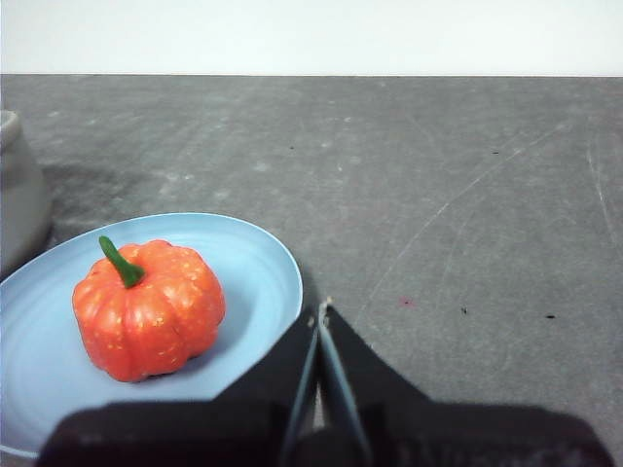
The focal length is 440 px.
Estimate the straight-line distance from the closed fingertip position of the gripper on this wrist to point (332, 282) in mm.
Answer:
183

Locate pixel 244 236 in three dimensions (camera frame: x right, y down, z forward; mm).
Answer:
(-57, 4, 335)

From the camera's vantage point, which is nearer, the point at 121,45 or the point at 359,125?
the point at 359,125

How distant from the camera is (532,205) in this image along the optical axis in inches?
15.18

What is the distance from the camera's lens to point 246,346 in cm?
26.8

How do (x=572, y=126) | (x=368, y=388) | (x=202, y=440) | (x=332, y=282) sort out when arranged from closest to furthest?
1. (x=202, y=440)
2. (x=368, y=388)
3. (x=332, y=282)
4. (x=572, y=126)

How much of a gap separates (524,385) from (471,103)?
0.45 meters

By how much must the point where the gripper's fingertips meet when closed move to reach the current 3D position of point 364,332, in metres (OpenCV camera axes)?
(0.029, 0.037, 0.143)

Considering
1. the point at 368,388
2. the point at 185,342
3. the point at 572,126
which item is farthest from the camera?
the point at 572,126

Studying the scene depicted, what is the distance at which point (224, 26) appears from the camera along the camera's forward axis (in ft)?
2.37

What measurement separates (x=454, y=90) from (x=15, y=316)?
593mm

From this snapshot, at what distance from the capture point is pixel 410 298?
0.30m

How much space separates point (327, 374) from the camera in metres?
0.10

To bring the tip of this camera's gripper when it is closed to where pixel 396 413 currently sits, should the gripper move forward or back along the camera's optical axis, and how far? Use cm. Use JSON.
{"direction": "back", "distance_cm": 7.8}

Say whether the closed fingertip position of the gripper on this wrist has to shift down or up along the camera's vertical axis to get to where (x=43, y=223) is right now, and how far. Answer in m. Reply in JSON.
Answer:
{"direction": "up", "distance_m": 0.033}

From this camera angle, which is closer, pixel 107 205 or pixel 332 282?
pixel 332 282

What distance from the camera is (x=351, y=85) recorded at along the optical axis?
685 mm

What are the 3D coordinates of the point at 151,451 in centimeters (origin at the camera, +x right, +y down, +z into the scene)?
(-2.0, 2.6, 5.2)

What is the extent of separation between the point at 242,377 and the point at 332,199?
1.072 ft

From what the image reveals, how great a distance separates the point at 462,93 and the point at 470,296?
42.2 centimetres

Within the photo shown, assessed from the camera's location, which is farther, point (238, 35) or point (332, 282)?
point (238, 35)

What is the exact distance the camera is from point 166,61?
30.24 inches

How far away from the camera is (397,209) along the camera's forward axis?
390 millimetres

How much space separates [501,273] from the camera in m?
0.32

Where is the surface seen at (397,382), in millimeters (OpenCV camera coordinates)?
(15, 29, 85)

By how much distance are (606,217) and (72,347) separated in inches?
16.21

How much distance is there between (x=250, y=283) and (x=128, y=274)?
0.10 meters
